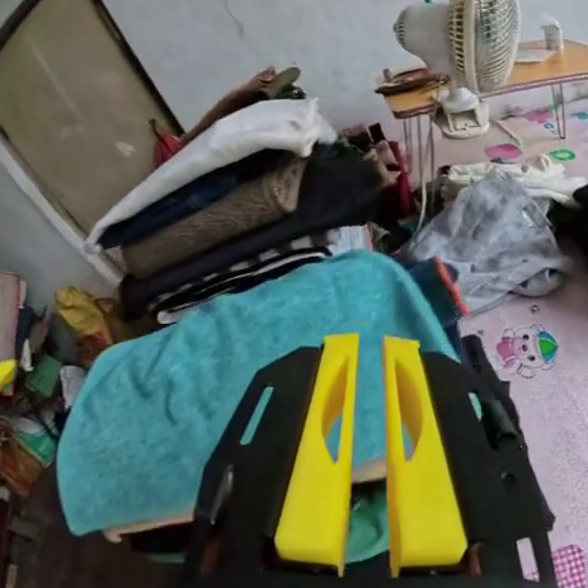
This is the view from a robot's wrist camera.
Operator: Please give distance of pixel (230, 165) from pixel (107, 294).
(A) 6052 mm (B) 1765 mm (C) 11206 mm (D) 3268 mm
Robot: (B)
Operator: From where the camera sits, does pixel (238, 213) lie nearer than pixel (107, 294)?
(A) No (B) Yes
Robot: (B)
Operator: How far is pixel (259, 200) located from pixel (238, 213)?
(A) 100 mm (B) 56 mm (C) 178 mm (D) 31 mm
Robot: (D)
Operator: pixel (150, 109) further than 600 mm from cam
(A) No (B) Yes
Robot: (B)
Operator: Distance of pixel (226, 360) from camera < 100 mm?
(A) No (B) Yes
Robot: (A)
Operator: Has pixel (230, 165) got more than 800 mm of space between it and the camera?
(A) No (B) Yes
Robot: (A)
